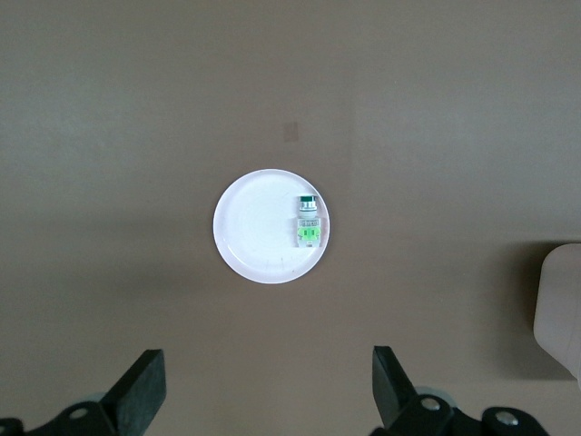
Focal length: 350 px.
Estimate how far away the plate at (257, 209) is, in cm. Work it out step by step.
True size: about 18.5 cm
Edge pixels: (213, 226), (329, 226)
Apparent size = 329 - 213 = 116 px
Depth = focal length * true size / apparent size = 350 * 18.5 / 116 = 55.8 cm
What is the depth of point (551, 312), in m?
0.56
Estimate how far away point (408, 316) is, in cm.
60.9
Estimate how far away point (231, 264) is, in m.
0.57
